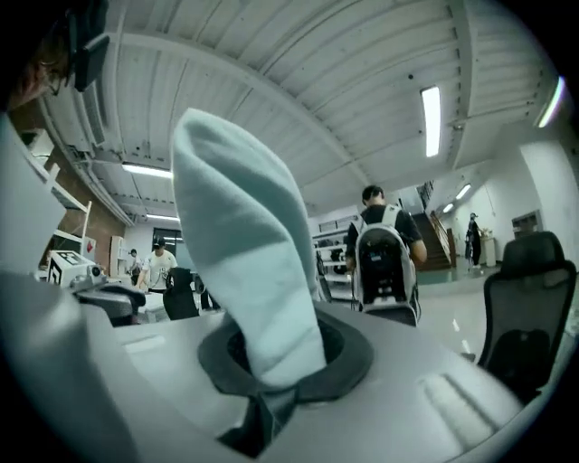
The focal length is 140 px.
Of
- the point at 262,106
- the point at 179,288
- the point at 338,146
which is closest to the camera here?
the point at 179,288

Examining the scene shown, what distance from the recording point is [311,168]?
2.48 meters

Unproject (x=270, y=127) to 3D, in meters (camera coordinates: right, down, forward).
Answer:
(-0.256, -1.387, 1.547)

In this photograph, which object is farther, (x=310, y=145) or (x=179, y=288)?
(x=310, y=145)

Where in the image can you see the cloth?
(250, 261)

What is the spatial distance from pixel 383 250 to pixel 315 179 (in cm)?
254.9

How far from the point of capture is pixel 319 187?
322.8 cm

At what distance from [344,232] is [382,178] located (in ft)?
5.36

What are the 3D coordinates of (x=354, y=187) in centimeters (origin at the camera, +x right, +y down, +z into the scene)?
(166.9, -114.8, 323.1)

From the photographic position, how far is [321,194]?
361.1 centimetres

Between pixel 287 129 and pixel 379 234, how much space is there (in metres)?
1.77

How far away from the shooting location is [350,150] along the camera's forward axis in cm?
198.5

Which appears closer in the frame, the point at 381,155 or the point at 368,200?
the point at 368,200

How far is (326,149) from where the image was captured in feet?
6.50

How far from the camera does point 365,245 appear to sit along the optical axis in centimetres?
68.1

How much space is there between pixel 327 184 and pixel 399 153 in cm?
165.0

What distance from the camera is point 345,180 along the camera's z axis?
2900 mm

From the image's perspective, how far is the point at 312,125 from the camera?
135.0 cm
